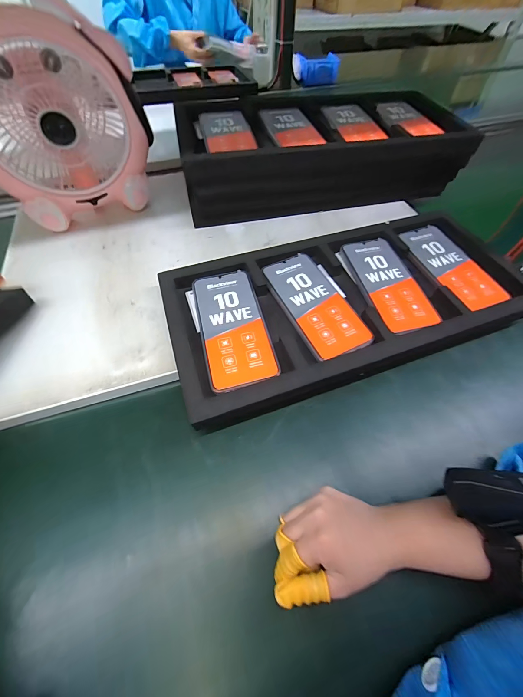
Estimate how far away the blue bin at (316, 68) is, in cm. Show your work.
Opposite edges: (292, 70), (339, 70)
Physical size across the view ~ 16.2 cm
Apparent size = 339 - 292 = 47 px
Focal length ~ 300 px
Depth = focal length * physical size / apparent size = 300 * 16.2 / 47 = 103.4 cm
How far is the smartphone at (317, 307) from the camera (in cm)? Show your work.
Opposite edges: (285, 260), (350, 352)
Physical size across the view ~ 14.9 cm
Apparent size = sqrt((350 - 285)**2 + (352 - 260)**2) = 113 px
Depth = focal length * physical size / apparent size = 300 * 14.9 / 113 = 39.6 cm
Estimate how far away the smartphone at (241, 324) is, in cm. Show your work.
Opposite edges: (219, 275), (247, 385)
Physical size across the view ~ 14.1 cm
Apparent size = sqrt((247 - 219)**2 + (385 - 275)**2) = 114 px
Depth = focal length * physical size / apparent size = 300 * 14.1 / 114 = 37.1 cm
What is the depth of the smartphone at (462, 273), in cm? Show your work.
Opposite edges: (410, 230), (493, 306)
Physical size across the view ~ 16.5 cm
Apparent size = sqrt((493 - 410)**2 + (306 - 230)**2) = 113 px
Depth = focal length * physical size / apparent size = 300 * 16.5 / 113 = 43.8 cm
